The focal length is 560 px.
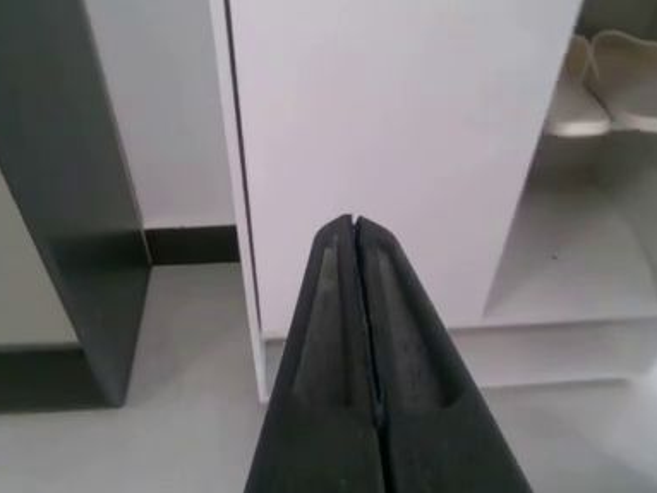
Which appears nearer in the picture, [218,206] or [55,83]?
[55,83]

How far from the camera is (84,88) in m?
0.610

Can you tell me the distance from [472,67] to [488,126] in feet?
0.179

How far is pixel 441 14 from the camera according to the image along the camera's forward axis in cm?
38.9

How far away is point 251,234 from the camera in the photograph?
505mm

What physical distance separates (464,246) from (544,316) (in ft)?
0.561

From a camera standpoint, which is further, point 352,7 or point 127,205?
point 127,205

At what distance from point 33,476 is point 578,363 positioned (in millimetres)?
678

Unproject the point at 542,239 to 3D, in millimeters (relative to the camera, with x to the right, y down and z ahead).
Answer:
(270, -8, 731)

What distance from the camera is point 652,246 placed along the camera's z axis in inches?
27.46

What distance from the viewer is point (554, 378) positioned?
0.726 m

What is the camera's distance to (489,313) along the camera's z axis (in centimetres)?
64.4

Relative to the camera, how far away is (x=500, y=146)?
471mm

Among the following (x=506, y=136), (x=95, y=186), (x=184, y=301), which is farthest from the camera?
(x=184, y=301)

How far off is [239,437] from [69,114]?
1.348ft

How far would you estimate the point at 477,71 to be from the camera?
0.422 metres

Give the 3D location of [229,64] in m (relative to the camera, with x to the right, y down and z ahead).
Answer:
(-0.070, -0.126, 0.395)

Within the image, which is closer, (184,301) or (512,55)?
(512,55)

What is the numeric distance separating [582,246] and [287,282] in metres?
0.402

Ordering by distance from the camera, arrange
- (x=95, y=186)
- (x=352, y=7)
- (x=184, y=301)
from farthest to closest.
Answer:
(x=184, y=301)
(x=95, y=186)
(x=352, y=7)

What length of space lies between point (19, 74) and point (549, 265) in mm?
599

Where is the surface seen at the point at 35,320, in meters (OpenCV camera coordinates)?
(-0.297, 0.075, 0.557)

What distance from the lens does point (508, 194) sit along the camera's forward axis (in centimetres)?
50.8
